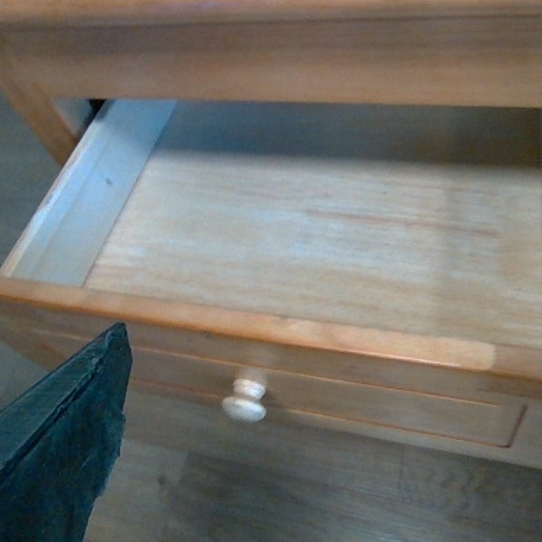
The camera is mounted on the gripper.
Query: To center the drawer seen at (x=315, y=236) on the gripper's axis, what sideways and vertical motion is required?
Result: To center the drawer seen at (x=315, y=236) on the tool axis, the gripper moves 0.1 in right and 6.2 in down.
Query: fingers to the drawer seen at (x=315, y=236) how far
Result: The fingertips are 12.7 in from the drawer seen at (x=315, y=236).
